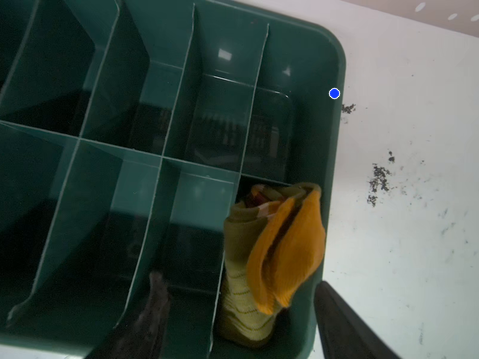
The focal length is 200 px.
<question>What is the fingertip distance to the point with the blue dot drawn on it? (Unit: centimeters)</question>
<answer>about 14.4 cm</answer>
